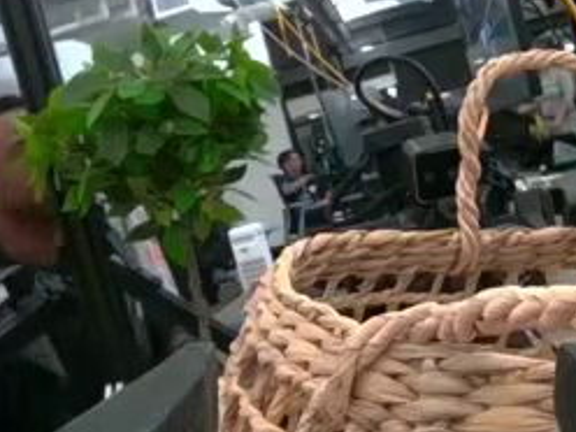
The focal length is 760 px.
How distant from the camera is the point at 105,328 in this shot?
2.558 ft

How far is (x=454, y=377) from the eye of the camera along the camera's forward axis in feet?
0.650

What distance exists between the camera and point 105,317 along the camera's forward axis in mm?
777

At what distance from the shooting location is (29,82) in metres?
0.761

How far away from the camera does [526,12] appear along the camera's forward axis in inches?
37.76

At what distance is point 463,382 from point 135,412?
0.134 m

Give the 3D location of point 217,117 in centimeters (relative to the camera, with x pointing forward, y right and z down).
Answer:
(61.6, -5.6, -7.9)

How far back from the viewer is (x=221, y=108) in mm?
614

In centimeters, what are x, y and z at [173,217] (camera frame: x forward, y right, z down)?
(64.0, -9.5, 0.2)

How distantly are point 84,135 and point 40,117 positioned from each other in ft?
0.231

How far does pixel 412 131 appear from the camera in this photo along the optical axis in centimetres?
66.1

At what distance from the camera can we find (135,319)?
788 millimetres

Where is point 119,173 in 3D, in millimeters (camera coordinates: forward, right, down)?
(622, -135, -34)

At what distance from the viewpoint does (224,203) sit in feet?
2.176
